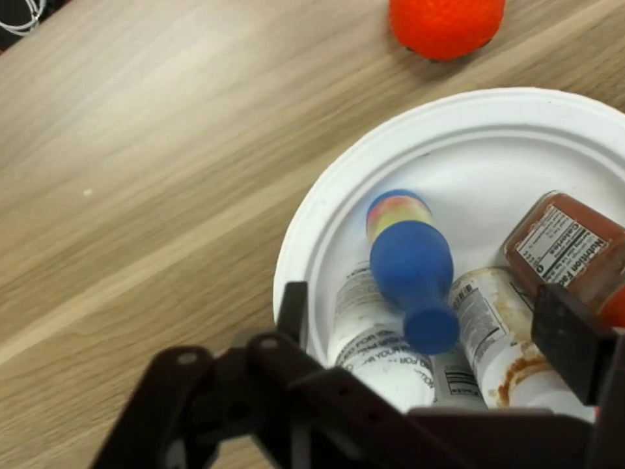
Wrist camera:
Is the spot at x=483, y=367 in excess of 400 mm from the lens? no
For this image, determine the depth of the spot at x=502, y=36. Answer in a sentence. From the viewpoint of this photo, the spot at x=502, y=36 is 214 mm away.
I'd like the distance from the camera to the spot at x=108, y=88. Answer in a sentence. The z-distance from the camera to the spot at x=108, y=88 is 239 mm.
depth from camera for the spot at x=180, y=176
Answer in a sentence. The distance between the camera and the spot at x=180, y=176 comes out to 250 mm.
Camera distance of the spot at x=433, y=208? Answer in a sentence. From where the picture was taken, the spot at x=433, y=208 is about 239 mm away.
